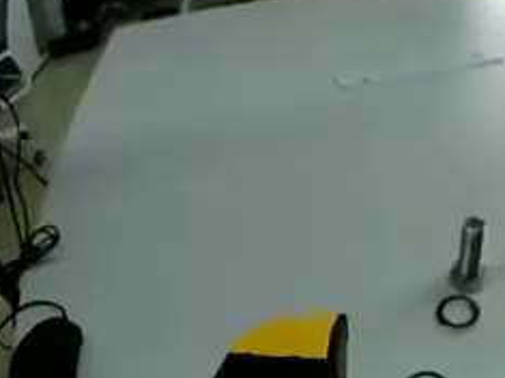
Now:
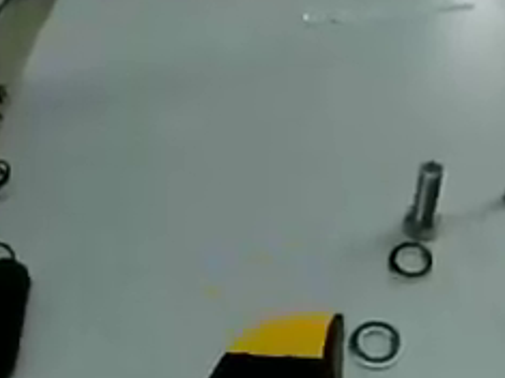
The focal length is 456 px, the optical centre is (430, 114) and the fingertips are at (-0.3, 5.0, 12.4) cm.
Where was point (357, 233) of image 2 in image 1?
[403, 288]
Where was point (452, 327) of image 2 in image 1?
[499, 374]
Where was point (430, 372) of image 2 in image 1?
out of view
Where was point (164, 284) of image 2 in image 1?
[215, 340]
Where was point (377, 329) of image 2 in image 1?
out of view
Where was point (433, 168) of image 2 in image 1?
[474, 223]
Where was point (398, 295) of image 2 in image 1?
[447, 346]
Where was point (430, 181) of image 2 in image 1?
[473, 235]
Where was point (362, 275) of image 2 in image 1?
[409, 328]
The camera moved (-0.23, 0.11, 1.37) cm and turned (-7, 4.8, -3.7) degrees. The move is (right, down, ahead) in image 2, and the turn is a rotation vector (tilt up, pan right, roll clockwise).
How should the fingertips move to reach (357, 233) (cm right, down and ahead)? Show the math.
Match in image 1: (403, 288)
Lens distortion: small
With the camera's turn undone = (403, 288) rotated by (7, -4.8, 3.7) degrees = (357, 225)
Shift in y = 225 - 233 = -8 px, too small to triangulate
Depth by eye ~ 35.9 cm
Right of the camera ~ -5.9 cm
Down from the camera ~ 9.7 cm
Offset = (right, down, depth) - fingertips = (-5.9, 9.7, 35.9) - (-0.3, 5.0, 12.4) = (-5.6, 4.7, 23.5) cm
Would the fingertips close on that exact spot? no
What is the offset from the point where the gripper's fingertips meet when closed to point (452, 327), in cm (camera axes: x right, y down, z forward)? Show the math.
Match in image 1: (499, 374)
Lens distortion: too large to triangulate
Depth by eye ~ 29.9 cm
Right of the camera ~ 1.6 cm
Down from the camera ~ 15.2 cm
Offset = (right, down, depth) - fingertips = (1.6, 15.2, 29.9) - (-0.3, 5.0, 12.4) = (1.9, 10.2, 17.5) cm
Would the fingertips close on that exact spot? no
